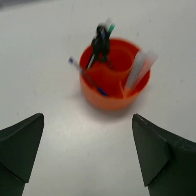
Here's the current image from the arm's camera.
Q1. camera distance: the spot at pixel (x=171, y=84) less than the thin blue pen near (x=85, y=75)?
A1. no

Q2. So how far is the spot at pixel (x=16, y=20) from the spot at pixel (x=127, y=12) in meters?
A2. 0.358

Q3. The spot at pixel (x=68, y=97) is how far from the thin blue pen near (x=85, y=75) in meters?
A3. 0.099

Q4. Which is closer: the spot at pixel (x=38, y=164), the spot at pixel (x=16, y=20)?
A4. spot at pixel (x=38, y=164)

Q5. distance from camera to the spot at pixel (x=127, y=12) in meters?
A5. 0.531

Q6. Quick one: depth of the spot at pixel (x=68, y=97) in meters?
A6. 0.403

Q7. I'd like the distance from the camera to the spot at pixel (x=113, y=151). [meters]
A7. 0.361

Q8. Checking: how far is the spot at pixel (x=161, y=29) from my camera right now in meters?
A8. 0.513

